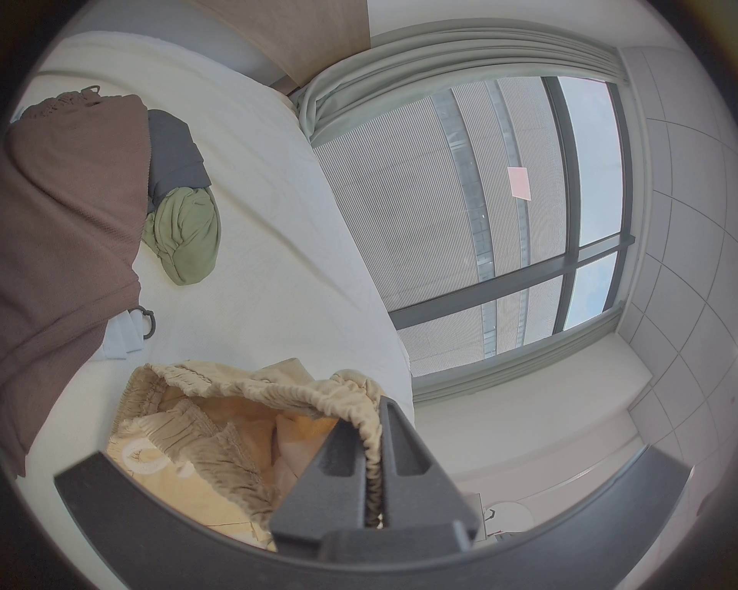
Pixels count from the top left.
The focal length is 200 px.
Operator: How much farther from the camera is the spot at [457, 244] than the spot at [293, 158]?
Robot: Approximately 64.9 centimeters.
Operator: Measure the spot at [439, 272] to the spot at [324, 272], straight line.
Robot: About 101.8 centimeters, straight-line.
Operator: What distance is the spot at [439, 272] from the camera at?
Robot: 138.8 centimeters, roughly.
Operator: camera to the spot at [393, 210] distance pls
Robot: I'd say 115.2 centimeters.
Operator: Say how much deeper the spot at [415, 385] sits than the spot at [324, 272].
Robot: Depth difference is 114.5 centimeters.
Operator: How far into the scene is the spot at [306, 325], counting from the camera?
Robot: I'd say 43.8 centimeters.
